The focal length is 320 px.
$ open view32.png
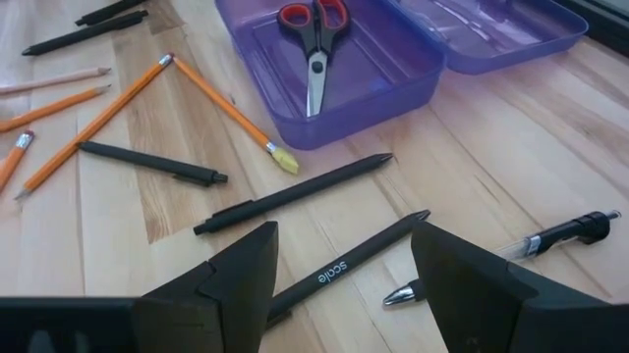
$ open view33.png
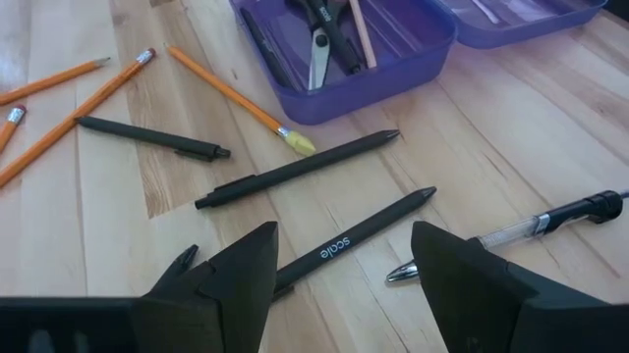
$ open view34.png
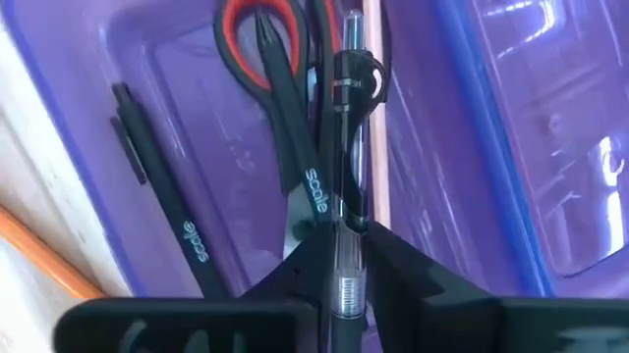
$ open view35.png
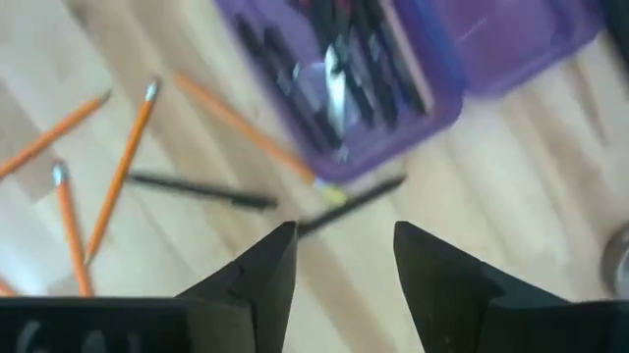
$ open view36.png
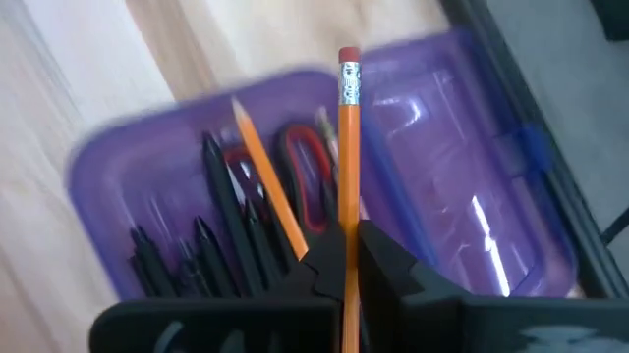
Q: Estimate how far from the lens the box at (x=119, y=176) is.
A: Roughly 15.8cm from the viewpoint.
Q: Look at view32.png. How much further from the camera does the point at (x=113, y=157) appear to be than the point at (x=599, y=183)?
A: About 5.0cm further away.
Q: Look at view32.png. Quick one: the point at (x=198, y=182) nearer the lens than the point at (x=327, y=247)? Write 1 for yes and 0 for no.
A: 0
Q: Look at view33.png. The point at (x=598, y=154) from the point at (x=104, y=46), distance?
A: The distance is about 42.6cm.
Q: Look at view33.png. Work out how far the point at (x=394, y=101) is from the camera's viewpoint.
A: 24.2cm or so.
